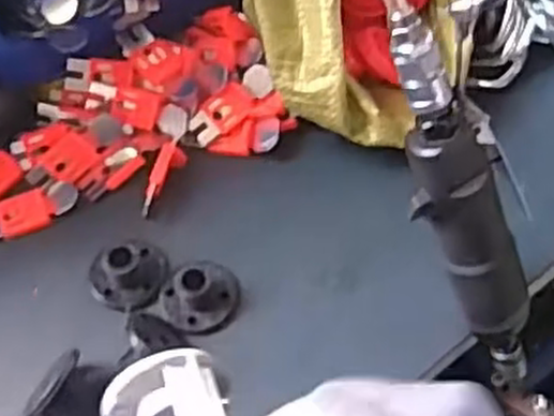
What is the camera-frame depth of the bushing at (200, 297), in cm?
47.9
